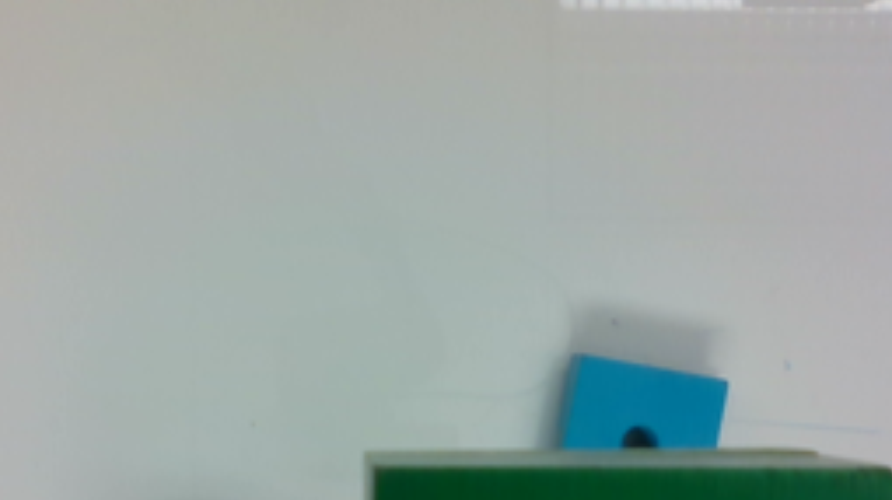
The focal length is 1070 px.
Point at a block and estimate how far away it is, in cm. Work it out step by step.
Position in the image: (620, 407)
Opposite edges: (564, 398), (719, 424)
Apparent span = √((719 - 564)² + (424 - 398)²) = 157 px
Actual span ≈ 7.0 cm
Distance = focal length × actual span / apparent span = 1070 × 7.0 / 157 = 47.7 cm
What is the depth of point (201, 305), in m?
0.50
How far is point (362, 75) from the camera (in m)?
0.50
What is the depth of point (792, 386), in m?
0.51
